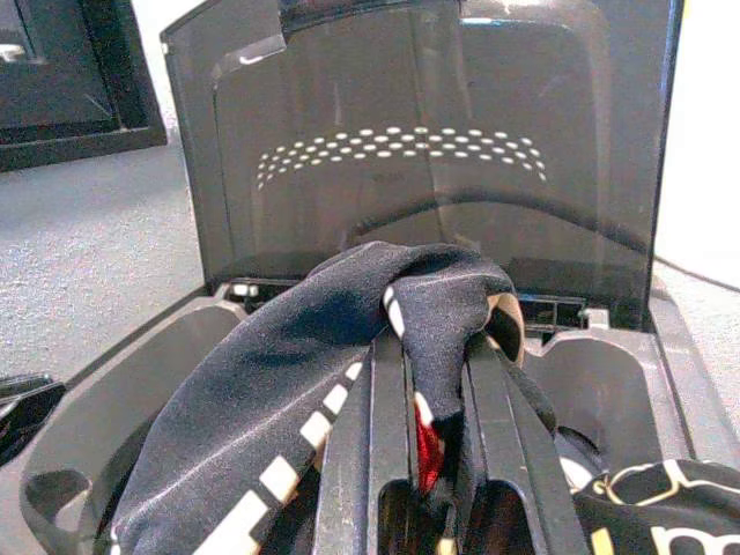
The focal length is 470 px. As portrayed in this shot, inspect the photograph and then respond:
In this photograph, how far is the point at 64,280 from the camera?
0.512 meters

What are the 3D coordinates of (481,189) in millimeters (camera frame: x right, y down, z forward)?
(91, -66, 385)

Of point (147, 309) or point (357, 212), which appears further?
point (147, 309)

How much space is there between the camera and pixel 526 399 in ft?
0.274

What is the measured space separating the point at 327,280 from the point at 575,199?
0.301 meters

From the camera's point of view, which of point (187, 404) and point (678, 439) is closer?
point (187, 404)

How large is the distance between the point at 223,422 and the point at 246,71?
1.254ft

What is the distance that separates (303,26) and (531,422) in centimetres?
39.1

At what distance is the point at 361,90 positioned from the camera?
0.387 metres

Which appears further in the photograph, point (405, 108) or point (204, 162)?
point (204, 162)

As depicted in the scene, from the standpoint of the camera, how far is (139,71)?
0.570 metres

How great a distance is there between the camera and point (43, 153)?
1.582 ft

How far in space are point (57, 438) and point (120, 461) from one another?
57 millimetres

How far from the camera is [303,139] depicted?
0.425 m

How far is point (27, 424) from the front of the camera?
20.0cm

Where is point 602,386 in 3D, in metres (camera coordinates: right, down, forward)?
(0.169, 0.085, 0.339)

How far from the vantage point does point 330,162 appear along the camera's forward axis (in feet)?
1.397

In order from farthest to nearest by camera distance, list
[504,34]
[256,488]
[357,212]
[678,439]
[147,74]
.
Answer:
1. [147,74]
2. [357,212]
3. [504,34]
4. [678,439]
5. [256,488]

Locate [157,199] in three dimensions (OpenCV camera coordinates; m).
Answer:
(-0.276, -0.091, 0.608)

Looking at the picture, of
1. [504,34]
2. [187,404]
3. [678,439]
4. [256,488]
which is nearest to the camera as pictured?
[256,488]

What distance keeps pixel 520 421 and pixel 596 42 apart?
326 millimetres

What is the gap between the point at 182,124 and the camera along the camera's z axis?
463 millimetres
